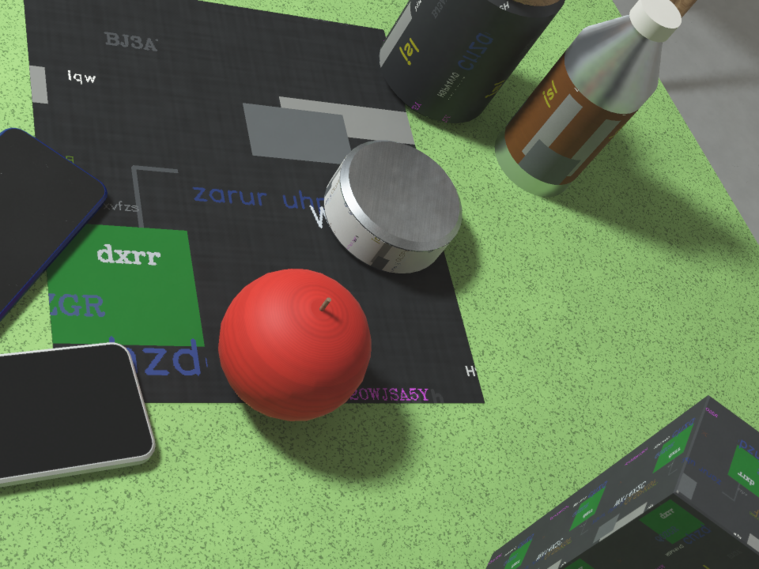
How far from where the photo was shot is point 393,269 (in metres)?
0.761

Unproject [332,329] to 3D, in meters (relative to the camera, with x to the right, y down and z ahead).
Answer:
(-0.024, 0.024, 0.631)

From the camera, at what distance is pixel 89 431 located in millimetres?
618

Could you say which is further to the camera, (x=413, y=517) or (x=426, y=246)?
(x=426, y=246)

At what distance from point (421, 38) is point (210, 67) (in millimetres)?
142

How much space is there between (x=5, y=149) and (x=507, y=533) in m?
0.360

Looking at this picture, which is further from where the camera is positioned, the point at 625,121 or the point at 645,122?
the point at 645,122

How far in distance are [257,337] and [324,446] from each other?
9.1 centimetres

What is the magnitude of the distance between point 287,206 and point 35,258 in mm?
169

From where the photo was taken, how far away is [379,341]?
737 millimetres

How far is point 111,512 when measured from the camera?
0.609 metres

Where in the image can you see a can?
(392, 207)

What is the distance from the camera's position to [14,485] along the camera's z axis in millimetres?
596

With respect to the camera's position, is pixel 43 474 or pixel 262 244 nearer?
pixel 43 474

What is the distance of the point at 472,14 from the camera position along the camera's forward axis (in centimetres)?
78.0

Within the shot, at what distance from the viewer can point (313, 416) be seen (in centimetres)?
64.8

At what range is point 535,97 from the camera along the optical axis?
2.725ft

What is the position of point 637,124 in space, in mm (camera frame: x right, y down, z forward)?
(204, -126, 961)
